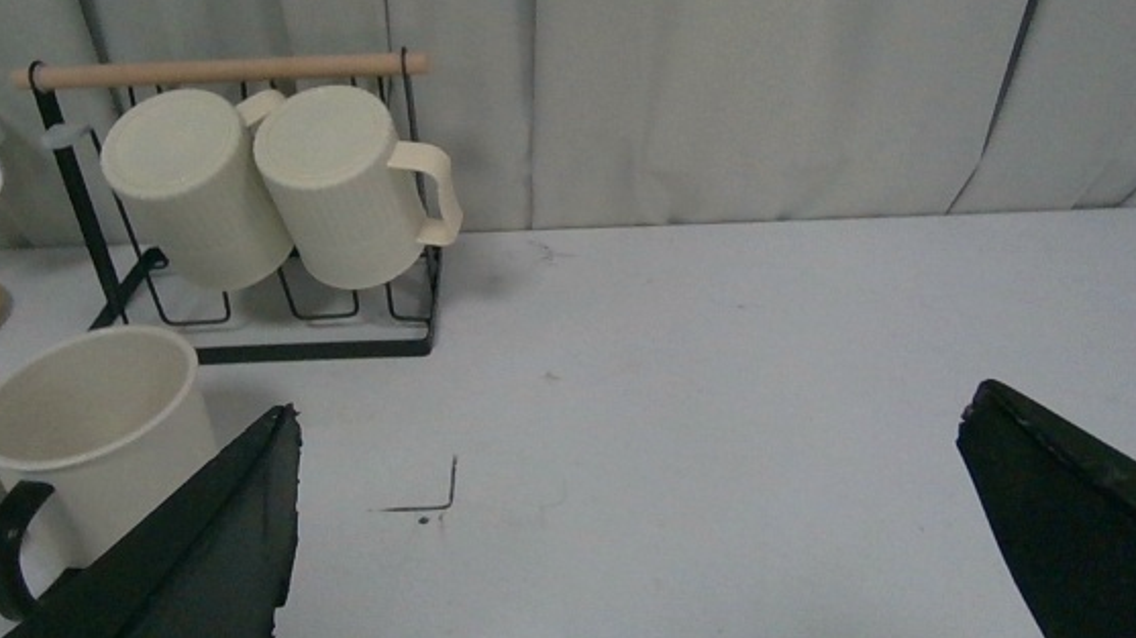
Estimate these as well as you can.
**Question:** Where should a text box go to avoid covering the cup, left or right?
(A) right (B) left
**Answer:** A

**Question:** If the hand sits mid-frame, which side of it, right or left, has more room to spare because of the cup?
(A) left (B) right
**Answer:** B

